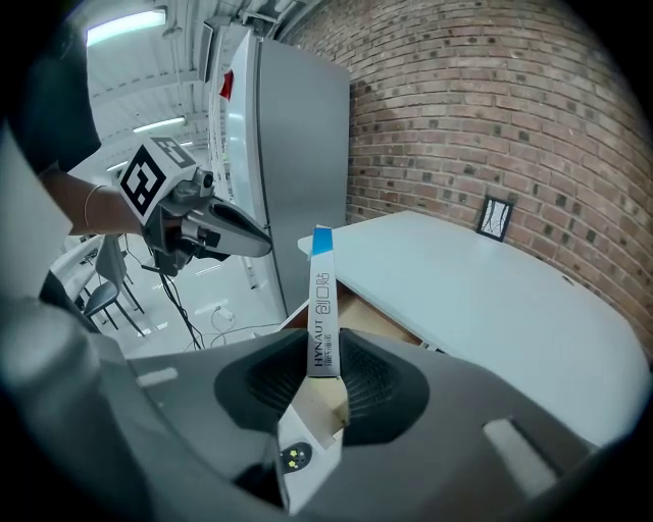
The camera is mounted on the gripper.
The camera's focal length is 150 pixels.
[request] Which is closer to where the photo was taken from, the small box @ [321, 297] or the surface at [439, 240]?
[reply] small box @ [321, 297]
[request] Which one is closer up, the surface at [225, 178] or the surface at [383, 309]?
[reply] surface at [383, 309]
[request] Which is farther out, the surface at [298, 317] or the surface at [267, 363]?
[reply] surface at [298, 317]
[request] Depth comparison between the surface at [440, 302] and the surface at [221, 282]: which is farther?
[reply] surface at [221, 282]
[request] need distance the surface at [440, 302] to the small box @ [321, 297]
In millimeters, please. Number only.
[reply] 187
